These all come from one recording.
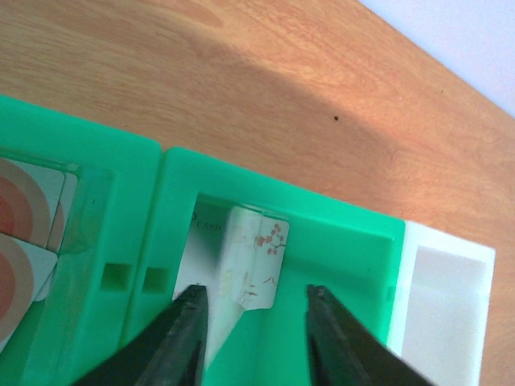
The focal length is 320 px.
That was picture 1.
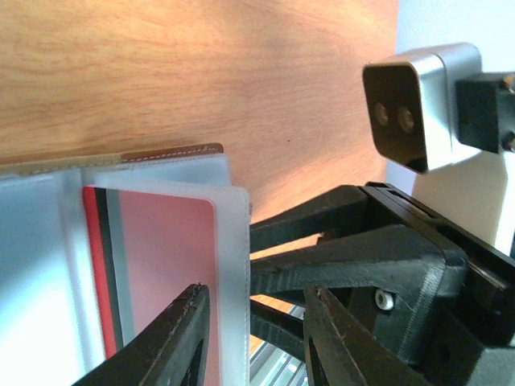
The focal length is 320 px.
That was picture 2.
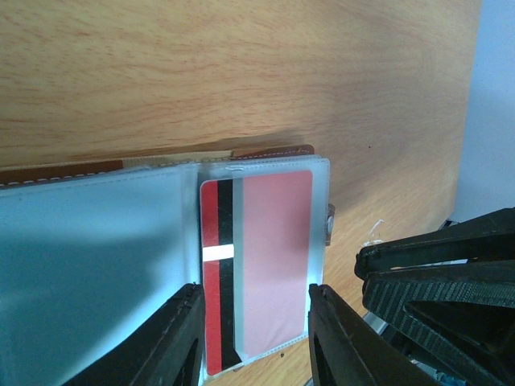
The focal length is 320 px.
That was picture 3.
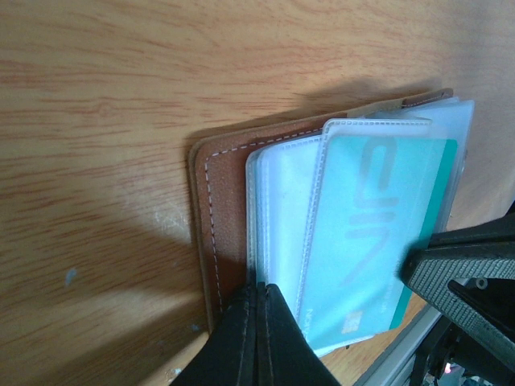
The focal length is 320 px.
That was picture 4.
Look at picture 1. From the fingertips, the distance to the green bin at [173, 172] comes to 4.6 centimetres.
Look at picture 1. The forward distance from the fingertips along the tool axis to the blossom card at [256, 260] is 7.6 centimetres.
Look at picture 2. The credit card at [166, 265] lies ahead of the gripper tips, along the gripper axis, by 0.6 centimetres.
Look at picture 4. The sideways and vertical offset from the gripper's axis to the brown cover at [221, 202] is 0.9 centimetres to the left and 3.4 centimetres up.
